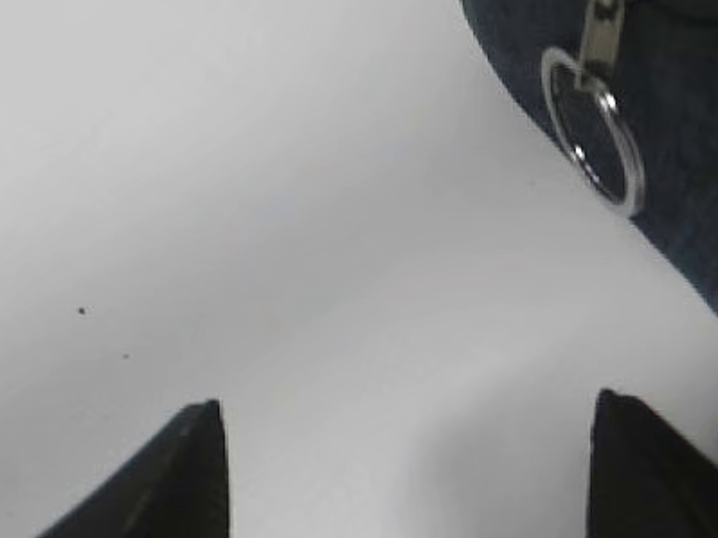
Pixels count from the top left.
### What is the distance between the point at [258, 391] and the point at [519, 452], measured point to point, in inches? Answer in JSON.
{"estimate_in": 2.5}

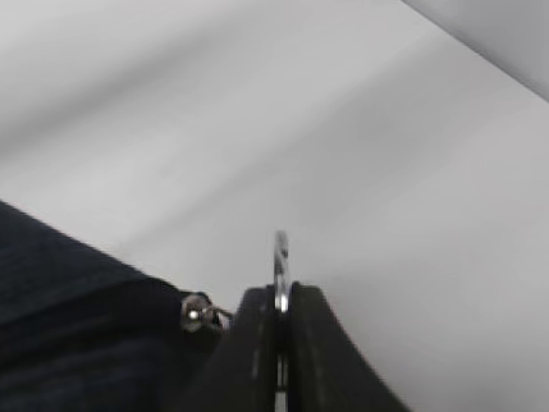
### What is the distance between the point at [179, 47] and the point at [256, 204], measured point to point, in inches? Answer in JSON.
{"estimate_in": 5.8}

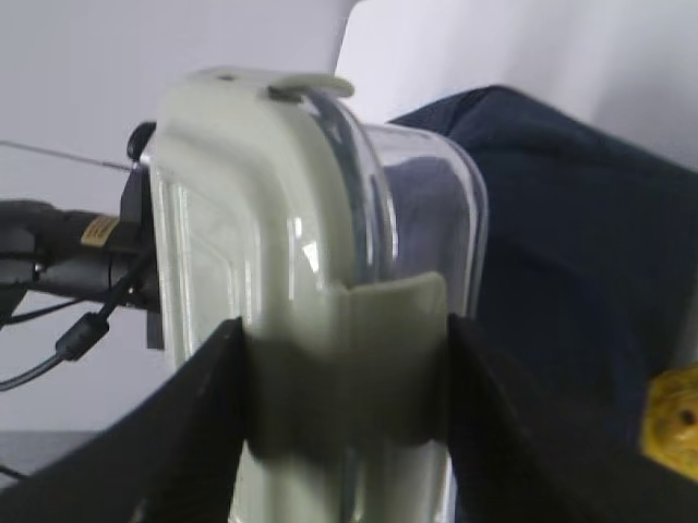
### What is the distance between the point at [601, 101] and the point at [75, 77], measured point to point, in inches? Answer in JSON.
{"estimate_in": 27.8}

